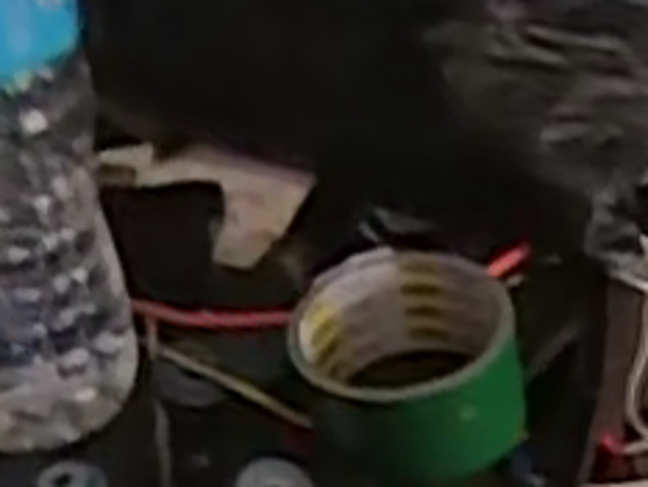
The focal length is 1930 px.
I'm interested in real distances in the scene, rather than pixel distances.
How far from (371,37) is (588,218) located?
12.1 cm

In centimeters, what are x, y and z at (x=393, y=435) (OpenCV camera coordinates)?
(2.6, 7.2, 72.7)

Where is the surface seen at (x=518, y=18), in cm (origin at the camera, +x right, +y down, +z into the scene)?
(8.3, -9.6, 82.8)

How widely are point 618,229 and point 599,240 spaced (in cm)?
1.3

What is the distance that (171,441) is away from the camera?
0.796 meters

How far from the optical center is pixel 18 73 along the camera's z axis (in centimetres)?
70.6

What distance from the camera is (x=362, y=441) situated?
729 mm

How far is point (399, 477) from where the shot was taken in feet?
2.406

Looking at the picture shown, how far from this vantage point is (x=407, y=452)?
0.731m

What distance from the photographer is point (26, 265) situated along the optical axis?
73.9cm

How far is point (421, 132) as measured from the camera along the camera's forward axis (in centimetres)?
85.1

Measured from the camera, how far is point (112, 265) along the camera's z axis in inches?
32.29

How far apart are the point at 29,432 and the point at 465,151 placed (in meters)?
0.222

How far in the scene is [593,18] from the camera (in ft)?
2.778

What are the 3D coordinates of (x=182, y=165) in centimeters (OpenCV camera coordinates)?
(-6.2, -3.4, 86.2)

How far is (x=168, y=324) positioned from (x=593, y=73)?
21.1cm
